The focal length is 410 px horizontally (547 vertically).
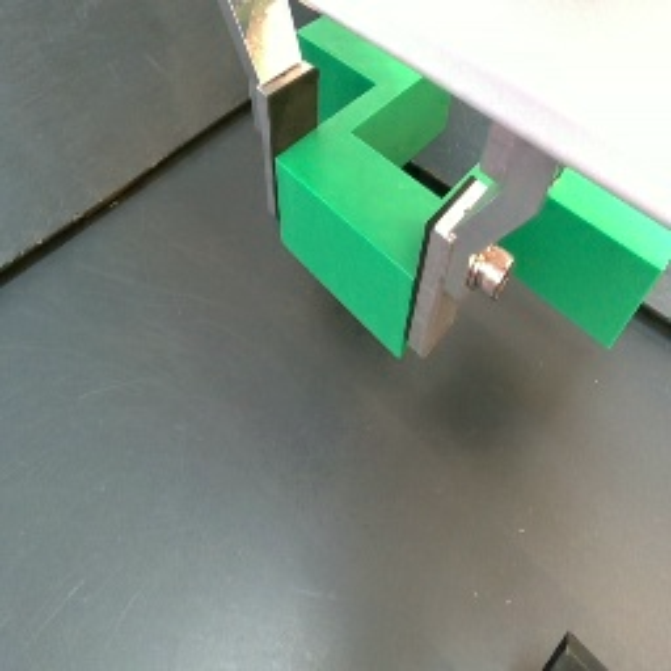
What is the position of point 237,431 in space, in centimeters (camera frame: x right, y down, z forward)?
(-4.0, 3.1, 18.1)

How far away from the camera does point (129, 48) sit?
25.3 centimetres

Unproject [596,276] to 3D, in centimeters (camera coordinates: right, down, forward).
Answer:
(9.6, -1.7, 14.5)

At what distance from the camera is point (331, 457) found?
175mm

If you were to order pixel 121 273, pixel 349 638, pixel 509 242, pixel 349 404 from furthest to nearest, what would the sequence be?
pixel 121 273, pixel 349 404, pixel 509 242, pixel 349 638

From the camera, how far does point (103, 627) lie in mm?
144

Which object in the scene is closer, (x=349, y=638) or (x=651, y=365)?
(x=349, y=638)

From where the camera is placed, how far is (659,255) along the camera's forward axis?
13.3 cm

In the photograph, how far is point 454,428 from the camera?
18.1cm

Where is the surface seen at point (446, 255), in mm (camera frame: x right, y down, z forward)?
(32, -17, 111)

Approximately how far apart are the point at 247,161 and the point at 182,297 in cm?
9.6

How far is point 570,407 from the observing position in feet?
0.61

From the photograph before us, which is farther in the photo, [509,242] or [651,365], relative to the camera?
[651,365]

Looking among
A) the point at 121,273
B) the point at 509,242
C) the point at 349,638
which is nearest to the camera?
the point at 349,638

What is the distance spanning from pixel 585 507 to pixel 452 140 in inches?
6.62

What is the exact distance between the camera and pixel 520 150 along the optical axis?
9.3 centimetres

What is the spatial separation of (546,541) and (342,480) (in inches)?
3.20

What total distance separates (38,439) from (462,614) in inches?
7.23

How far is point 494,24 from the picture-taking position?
6.5 cm

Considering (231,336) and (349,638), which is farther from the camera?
(231,336)

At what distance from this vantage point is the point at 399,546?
0.16 m

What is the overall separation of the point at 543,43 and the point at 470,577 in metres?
0.14
